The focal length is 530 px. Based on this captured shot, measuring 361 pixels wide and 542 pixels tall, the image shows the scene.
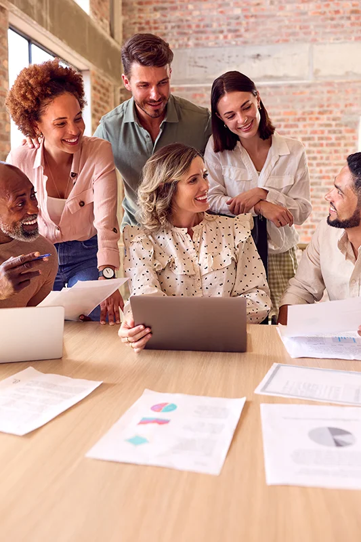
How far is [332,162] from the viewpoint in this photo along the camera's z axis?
644cm

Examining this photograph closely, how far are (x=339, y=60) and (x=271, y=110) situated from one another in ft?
3.08

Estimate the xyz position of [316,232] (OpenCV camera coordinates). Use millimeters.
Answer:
(593, -170, 2326)

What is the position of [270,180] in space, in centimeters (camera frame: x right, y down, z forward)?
(44, -44, 261)

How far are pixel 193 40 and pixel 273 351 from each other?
573 centimetres

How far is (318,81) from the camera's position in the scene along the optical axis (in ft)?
20.6

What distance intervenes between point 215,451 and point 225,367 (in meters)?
0.51

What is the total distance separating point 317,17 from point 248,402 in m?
6.14

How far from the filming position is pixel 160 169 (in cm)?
224

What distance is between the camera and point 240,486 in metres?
0.82

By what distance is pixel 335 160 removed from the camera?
6438 mm

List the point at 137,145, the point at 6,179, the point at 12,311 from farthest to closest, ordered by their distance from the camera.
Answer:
the point at 137,145
the point at 6,179
the point at 12,311

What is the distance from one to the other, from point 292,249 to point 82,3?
4.40 meters

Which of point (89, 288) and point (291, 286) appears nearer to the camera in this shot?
point (89, 288)

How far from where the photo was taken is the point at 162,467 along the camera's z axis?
88cm

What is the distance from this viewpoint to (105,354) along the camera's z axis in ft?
5.18

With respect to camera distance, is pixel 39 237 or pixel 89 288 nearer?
pixel 89 288

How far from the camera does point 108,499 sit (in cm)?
79

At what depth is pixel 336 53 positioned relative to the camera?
620 cm

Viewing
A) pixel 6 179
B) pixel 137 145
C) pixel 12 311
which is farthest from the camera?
pixel 137 145

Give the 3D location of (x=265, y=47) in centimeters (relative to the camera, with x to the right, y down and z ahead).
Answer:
(101, -264, 630)

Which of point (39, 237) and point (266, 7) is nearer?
point (39, 237)

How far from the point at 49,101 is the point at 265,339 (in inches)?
49.1
